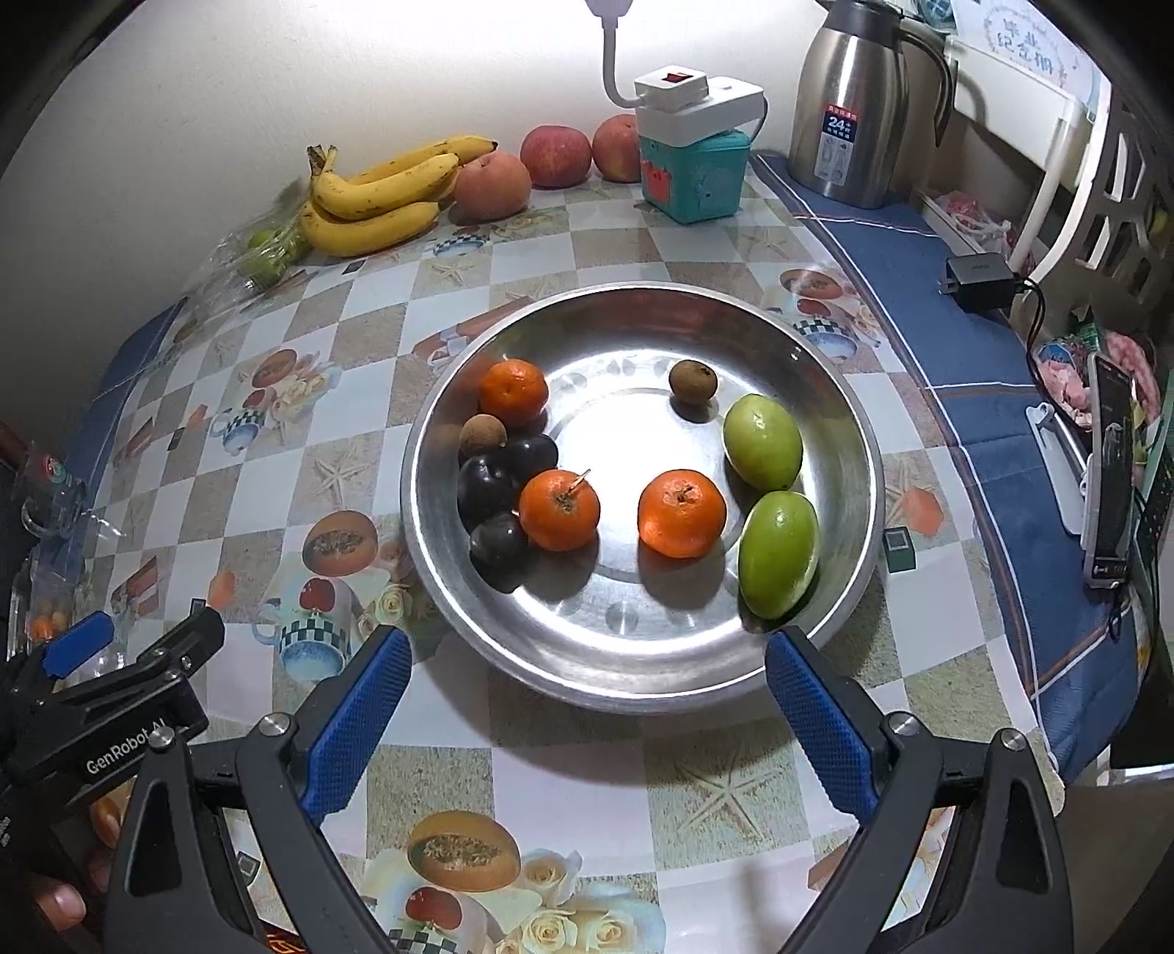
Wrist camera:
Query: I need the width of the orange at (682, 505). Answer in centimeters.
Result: 3.8 centimeters
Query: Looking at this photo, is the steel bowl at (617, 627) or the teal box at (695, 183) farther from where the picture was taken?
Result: The teal box
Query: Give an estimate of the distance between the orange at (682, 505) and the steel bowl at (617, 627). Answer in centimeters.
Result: 6.3 centimeters
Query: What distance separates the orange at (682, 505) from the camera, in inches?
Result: 7.3 inches
